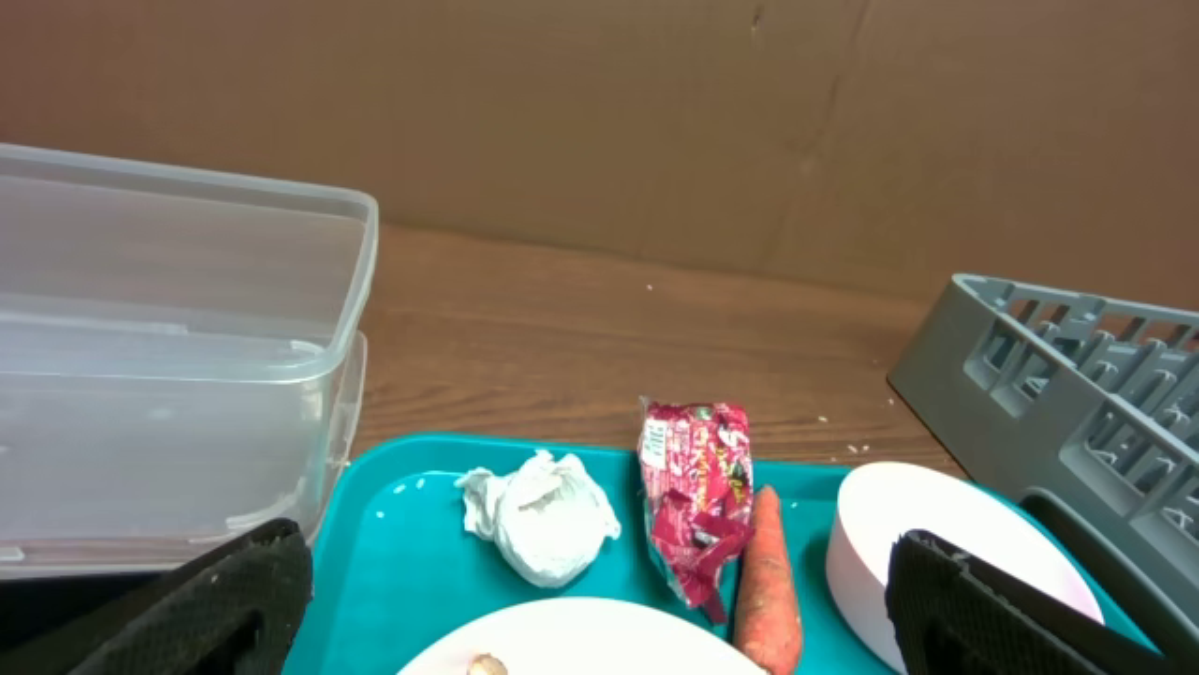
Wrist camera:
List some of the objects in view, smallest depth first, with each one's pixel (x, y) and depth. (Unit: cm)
- white plate: [553, 636], 24.5 cm
- orange carrot: [767, 627], 25.4 cm
- teal tray: [396, 569], 27.2 cm
- crumpled white tissue: [549, 520], 28.0 cm
- white bowl: [877, 503], 32.1 cm
- red snack wrapper: [695, 462], 33.8 cm
- clear plastic container: [182, 353], 36.4 cm
- gray dish rack: [1080, 407], 36.7 cm

